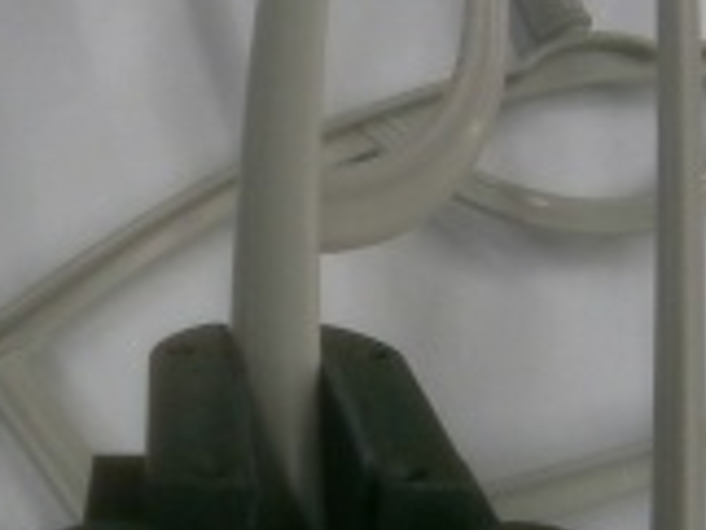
the spot at pixel (x=203, y=133) depth estimate (millimeters):
216
camera depth of the spot at pixel (x=664, y=24) (millimeters):
274
the spot at pixel (x=295, y=181) or the spot at pixel (x=598, y=291) farther away:
spot at pixel (x=598, y=291)
camera depth of the spot at pixel (x=94, y=41) (millimeters):
213
lens-to-spot at pixel (x=111, y=72) distance (millimeters):
212
the spot at pixel (x=190, y=102) depth value (millimeters):
217
